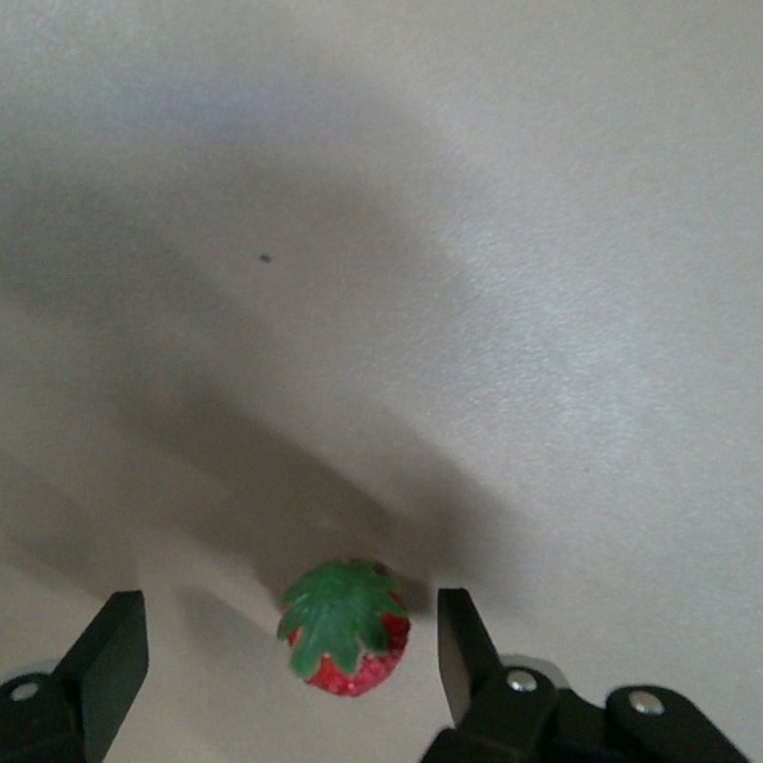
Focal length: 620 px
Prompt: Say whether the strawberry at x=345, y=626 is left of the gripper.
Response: no

